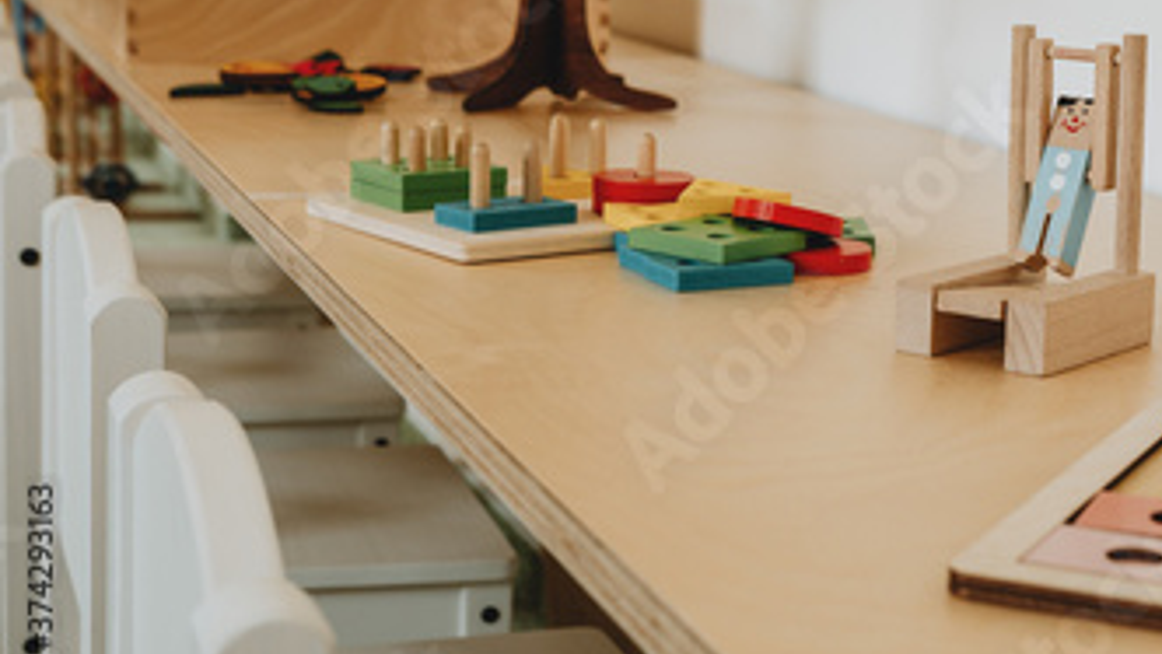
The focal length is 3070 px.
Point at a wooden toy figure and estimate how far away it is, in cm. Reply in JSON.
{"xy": [1062, 190], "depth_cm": 137.9}
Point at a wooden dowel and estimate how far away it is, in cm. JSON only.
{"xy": [1132, 152], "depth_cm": 136.6}
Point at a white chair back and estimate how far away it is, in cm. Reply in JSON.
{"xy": [71, 473], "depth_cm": 139.8}
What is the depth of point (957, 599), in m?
1.054
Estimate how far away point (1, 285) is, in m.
1.642
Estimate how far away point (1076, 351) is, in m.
1.338
